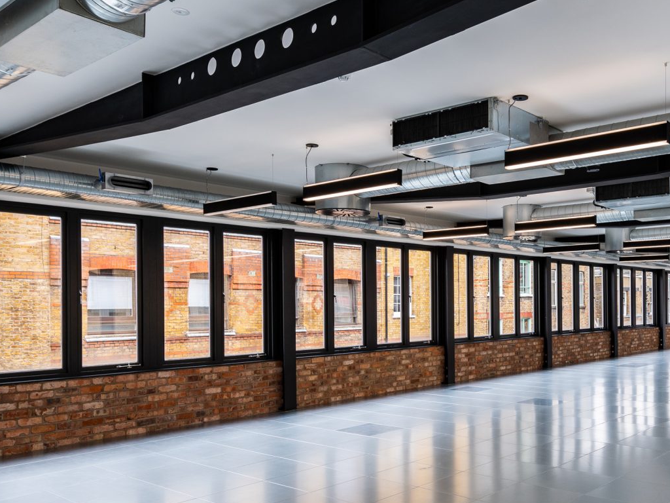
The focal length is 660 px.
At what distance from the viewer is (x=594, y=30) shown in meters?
3.92

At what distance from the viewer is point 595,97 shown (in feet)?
16.8

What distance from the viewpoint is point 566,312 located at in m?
16.4

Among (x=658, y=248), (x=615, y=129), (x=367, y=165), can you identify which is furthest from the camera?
(x=658, y=248)

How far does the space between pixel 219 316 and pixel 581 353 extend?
10285 millimetres

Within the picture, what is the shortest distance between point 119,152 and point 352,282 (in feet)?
16.4

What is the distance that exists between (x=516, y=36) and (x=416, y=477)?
3856 mm

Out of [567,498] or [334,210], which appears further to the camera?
[334,210]

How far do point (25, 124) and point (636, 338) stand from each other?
56.1ft

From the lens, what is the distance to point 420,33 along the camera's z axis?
10.9ft

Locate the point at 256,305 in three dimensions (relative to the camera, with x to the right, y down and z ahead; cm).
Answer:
(-108, 86, 1058)

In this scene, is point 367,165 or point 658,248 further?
point 658,248

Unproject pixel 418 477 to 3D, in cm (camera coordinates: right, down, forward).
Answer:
(79, 206, 585)

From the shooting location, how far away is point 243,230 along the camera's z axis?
34.3ft

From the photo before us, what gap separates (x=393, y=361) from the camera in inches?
476

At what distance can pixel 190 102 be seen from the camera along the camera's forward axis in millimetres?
4727

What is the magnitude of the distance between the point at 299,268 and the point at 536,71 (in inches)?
271

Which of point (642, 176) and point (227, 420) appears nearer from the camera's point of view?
point (642, 176)

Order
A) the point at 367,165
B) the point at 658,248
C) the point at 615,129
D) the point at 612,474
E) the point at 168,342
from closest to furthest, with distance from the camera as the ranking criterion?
the point at 615,129 → the point at 612,474 → the point at 367,165 → the point at 168,342 → the point at 658,248

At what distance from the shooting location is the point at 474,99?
209 inches

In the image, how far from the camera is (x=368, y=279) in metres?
11.9

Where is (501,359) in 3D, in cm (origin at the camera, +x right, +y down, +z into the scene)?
(373, 239, 1402)

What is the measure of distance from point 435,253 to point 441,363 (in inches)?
86.4
